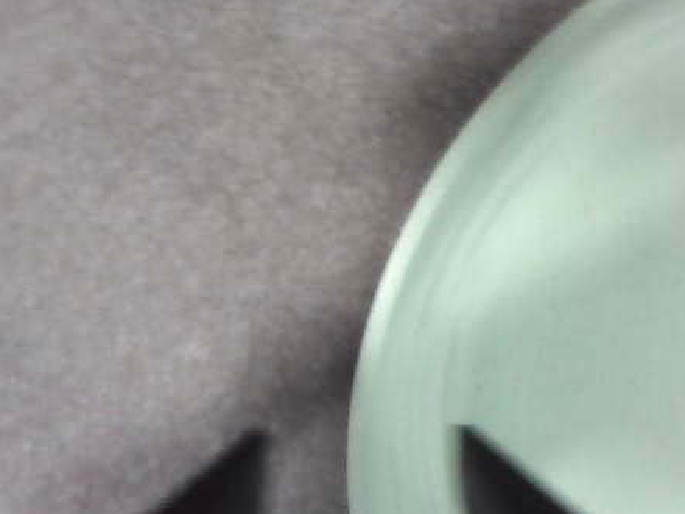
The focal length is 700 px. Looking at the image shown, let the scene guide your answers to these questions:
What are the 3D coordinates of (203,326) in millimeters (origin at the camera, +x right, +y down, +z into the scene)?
(-29, 14, 145)

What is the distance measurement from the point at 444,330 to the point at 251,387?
0.042m

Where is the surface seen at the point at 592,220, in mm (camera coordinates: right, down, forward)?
(51, -7, 144)

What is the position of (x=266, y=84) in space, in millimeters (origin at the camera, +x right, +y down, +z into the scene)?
(-15, -33, 138)

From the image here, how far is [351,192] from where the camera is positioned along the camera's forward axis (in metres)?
0.143

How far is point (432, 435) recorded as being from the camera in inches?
5.78

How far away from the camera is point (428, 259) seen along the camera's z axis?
0.131 m

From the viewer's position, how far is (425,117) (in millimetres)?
141

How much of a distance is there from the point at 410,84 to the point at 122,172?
0.192ft

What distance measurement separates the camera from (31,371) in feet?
0.471

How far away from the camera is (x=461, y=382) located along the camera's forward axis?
0.147 meters

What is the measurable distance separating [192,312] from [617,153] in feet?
0.299

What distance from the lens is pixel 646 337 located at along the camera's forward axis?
15.0 cm

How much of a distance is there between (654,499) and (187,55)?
0.453ft

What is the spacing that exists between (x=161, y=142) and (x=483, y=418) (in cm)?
8.7

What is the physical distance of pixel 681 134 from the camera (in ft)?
0.460

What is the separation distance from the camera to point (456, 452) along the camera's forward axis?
148 mm

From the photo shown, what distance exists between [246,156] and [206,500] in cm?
6.7
